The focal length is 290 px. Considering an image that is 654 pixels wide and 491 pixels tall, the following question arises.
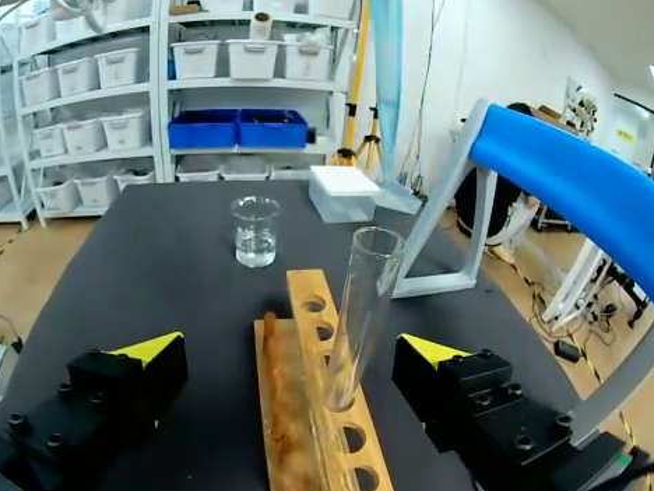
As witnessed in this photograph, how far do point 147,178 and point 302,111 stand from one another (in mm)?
1274

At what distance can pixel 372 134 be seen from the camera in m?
1.92

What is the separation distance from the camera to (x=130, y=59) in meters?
1.20

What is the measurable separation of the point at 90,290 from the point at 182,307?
0.15 meters

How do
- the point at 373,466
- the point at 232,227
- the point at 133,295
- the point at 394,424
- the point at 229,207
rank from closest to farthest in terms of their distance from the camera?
the point at 373,466 → the point at 394,424 → the point at 133,295 → the point at 232,227 → the point at 229,207

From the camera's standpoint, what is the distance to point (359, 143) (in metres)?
2.33

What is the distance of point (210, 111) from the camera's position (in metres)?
1.90

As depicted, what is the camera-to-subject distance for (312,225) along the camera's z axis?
1.719 feet

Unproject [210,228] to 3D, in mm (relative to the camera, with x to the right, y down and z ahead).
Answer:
(-198, -28, 475)

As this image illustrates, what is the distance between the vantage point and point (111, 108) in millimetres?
1618

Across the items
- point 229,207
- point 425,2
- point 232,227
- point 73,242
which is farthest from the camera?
point 425,2

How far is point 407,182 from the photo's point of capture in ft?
8.94

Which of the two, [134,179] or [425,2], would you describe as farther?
[425,2]

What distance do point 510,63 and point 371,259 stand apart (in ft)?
11.43

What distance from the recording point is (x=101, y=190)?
1.57 meters

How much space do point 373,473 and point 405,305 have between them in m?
0.26

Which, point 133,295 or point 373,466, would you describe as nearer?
point 373,466

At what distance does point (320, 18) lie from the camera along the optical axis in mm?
1342

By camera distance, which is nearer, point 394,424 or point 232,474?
point 232,474

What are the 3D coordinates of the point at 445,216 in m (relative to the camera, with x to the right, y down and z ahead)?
(1.069, -0.253, 2.504)

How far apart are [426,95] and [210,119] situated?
72.66 inches

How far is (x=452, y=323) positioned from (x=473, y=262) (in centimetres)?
10.5

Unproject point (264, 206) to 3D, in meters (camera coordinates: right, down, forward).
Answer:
(-0.085, -0.054, 0.398)
